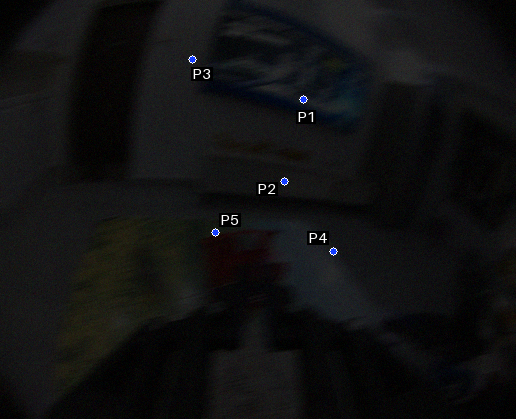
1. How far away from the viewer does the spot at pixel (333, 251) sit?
About 134.1 centimetres.
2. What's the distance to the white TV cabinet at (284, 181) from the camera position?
About 158.0 centimetres.
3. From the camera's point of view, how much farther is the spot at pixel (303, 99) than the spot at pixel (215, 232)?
About 97.4 centimetres.
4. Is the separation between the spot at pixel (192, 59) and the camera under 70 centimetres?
Nope.
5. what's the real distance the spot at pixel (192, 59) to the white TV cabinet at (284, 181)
About 123.3 centimetres.
